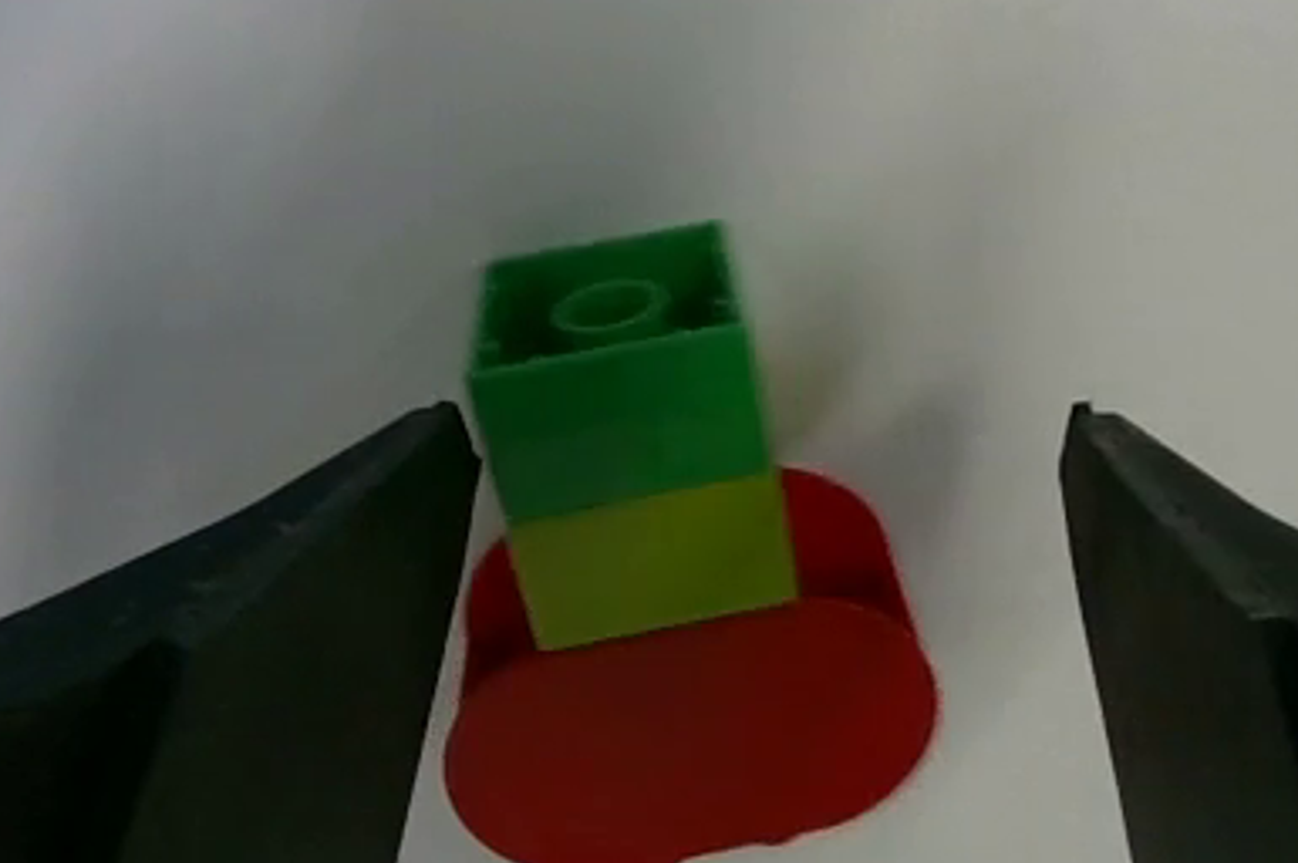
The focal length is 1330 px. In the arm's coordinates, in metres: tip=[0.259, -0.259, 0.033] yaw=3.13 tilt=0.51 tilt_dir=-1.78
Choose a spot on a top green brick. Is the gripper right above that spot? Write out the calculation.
Top green brick: pixel (611, 382)
Going straight down, the gripper lands at: (762, 439)
Offset right in the picture ~ -0.016 m
Offset up in the picture ~ 0.010 m
Picture right, in the arm's axes = (cos(yaw), sin(yaw)) = (cos(3.13), sin(3.13)) = (-1.000, 0.012)
Picture up, in the arm's axes = (-sin(yaw), cos(yaw)) = (-0.012, -1.000)
Move = offset right * picture right + offset up * picture up = -0.016 * (-1.000, 0.012) + 0.010 * (-0.012, -1.000) = (0.016, -0.010) m
Target = tip + move = (0.259, -0.259) + (0.016, -0.010) = (0.275, -0.269) m
Length of the move = sqrt(0.016**2 + (-0.010)**2) = 0.019 m
Lined up (within 0.02 m)? 0.019 < 0.02, so yes
